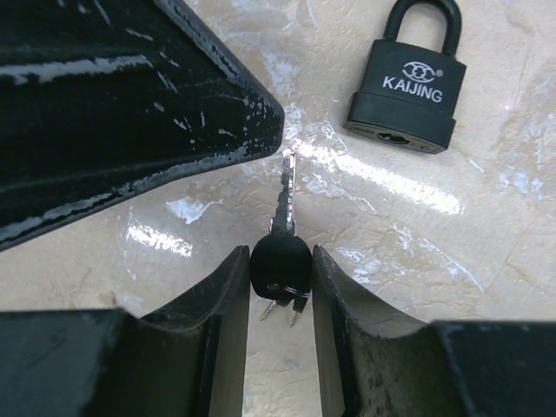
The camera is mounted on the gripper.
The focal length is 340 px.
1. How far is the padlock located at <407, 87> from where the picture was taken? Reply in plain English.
The padlock located at <407, 87> sits 0.177 m from the camera.
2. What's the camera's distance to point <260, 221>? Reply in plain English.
The estimated depth of point <260, 221> from the camera is 0.210 m.
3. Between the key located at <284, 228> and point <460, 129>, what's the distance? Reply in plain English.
The distance separating the key located at <284, 228> and point <460, 129> is roughly 0.134 m.
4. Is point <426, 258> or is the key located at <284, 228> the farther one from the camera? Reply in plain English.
Ranking point <426, 258> and the key located at <284, 228> by depth, the farther comes out as point <426, 258>.
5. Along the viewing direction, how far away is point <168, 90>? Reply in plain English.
Along the camera's viewing axis, point <168, 90> is 0.064 m out.
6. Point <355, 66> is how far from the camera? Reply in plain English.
From the viewpoint of this photo, point <355, 66> is 0.204 m away.
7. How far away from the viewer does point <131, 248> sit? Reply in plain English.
The estimated depth of point <131, 248> from the camera is 0.214 m.
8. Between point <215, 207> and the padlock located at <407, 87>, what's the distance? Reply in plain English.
The Euclidean distance from point <215, 207> to the padlock located at <407, 87> measures 0.128 m.
